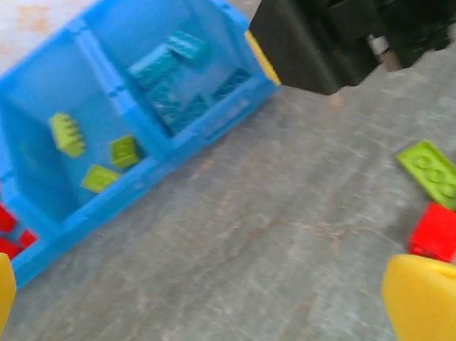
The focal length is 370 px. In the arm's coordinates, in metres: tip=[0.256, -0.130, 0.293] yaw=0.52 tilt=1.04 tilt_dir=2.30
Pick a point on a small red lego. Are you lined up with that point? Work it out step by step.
Small red lego: pixel (442, 231)
Going straight down, the gripper lands at: (315, 332)
Gap right in the picture ≈ 0.113 m
Gap up in the picture ≈ 0.066 m
Picture right, in the arm's axes = (cos(yaw), sin(yaw)) = (cos(0.52), sin(0.52)) = (0.868, 0.497)
Picture up, in the arm's axes = (-sin(yaw), cos(yaw)) = (-0.497, 0.868)
Move = gap right * picture right + gap up * picture up = 0.113 * (0.868, 0.497) + 0.066 * (-0.497, 0.868) = (0.065, 0.113) m
Goal = tip + move = (0.256, -0.130) + (0.065, 0.113) = (0.321, -0.017) m
Length of the move = sqrt(0.065^2 + 0.113^2) = 0.130 m
Lined up (within 0.02 m)? 0.130 >= 0.02, so no
